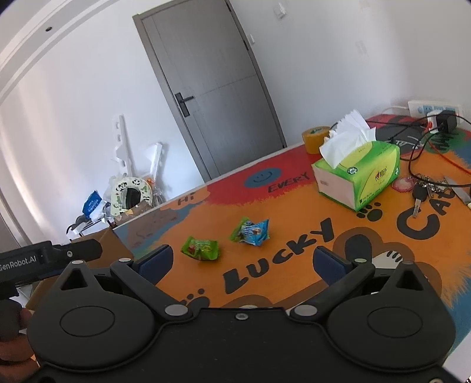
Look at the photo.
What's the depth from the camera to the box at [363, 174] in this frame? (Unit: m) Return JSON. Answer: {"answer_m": 0.273}
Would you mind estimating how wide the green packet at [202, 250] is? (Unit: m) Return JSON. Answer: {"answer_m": 0.033}
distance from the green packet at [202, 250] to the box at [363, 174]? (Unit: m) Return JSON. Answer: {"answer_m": 0.262}
